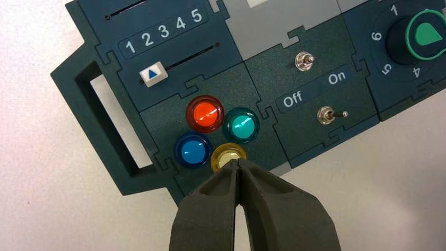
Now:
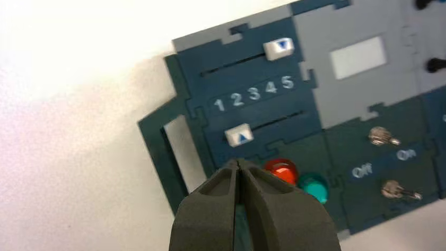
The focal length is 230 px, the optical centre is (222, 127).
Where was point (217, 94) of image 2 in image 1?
[126, 36]
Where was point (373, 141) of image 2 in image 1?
[299, 68]
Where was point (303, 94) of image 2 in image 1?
[216, 26]
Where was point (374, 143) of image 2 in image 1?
[300, 69]
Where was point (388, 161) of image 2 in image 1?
[319, 87]
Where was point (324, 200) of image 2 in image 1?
[253, 131]
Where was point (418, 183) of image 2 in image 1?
[354, 106]
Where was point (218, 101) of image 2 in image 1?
[129, 43]
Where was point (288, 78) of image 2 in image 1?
[197, 12]
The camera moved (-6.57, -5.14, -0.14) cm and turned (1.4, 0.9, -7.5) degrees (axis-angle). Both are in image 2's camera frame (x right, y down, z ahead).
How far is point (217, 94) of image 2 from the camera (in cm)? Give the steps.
Match in image 1: (126, 36)
Lens distortion: small
Without the rotation = (126, 36) rotated by (-1.4, -0.9, 7.5) degrees = (135, 30)
Shift in x = 135 − 217 = -82 px
Pixels from centre = 135 − 222 = -87 px
Depth = (focal length × move right − pixels from centre × move ahead) ÷ shift = (230 × (-6.57) − (-87) × (-0.14)) ÷ (-82) = (-1511.1 − 12.18) ÷ (-82) = -1523.28 ÷ (-82) = 18.6 cm
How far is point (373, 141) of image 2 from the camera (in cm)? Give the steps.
Match in image 1: (299, 68)
Lens distortion: small
Without the rotation = (299, 68) rotated by (-1.4, -0.9, 7.5) degrees = (301, 84)
Shift in x = 301 − 373 = -72 px
Pixels from centre = 301 − 222 = 79 px
Depth = (focal length × move right − pixels from centre × move ahead) ÷ shift = (230 × (-6.57) − 79 × (-0.14)) ÷ (-72) = (-1511.1 − (-11.06)) ÷ (-72) = -1500.04 ÷ (-72) = 20.8 cm
